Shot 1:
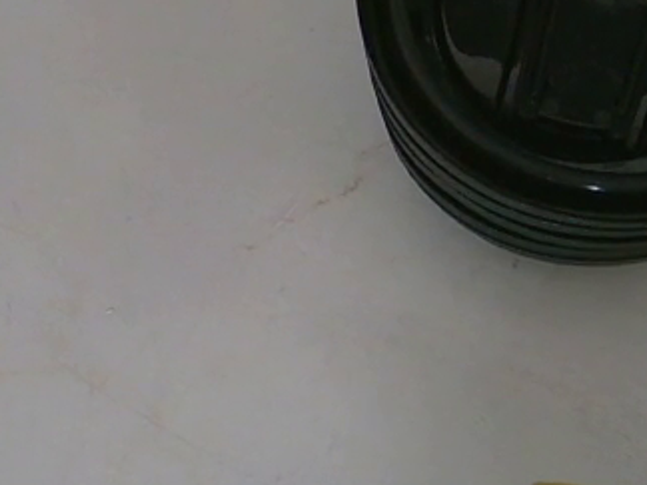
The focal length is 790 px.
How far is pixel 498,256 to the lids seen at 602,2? approx. 6.3 centimetres
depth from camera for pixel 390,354 approx. 19.4 centimetres
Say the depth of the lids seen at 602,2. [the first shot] approx. 15.7 centimetres
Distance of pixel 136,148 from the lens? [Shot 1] approx. 21.8 centimetres
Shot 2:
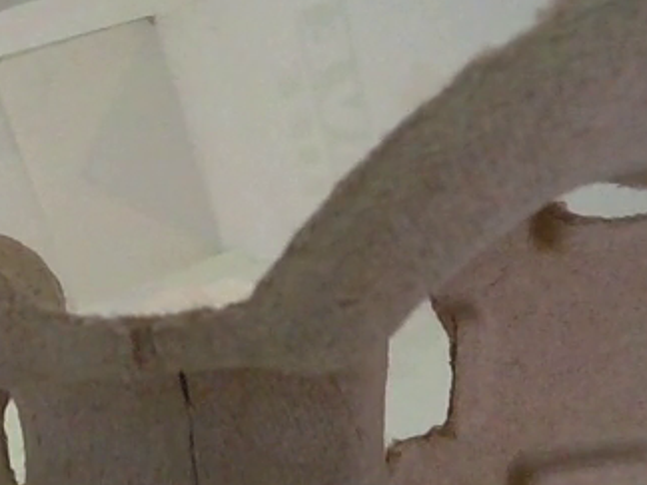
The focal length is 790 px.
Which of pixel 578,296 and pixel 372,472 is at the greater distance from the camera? pixel 578,296
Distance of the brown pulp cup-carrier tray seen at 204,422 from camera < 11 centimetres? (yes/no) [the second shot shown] yes
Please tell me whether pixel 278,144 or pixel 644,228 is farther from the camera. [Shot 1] pixel 278,144
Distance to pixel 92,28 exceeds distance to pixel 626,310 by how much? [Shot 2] approx. 20.3 centimetres
